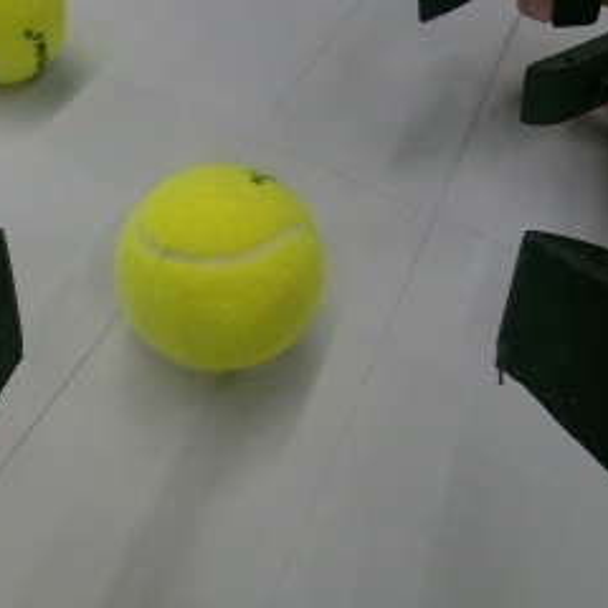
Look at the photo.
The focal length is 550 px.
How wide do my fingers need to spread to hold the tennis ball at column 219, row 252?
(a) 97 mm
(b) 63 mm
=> b
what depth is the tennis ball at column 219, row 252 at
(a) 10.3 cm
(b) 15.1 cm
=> b
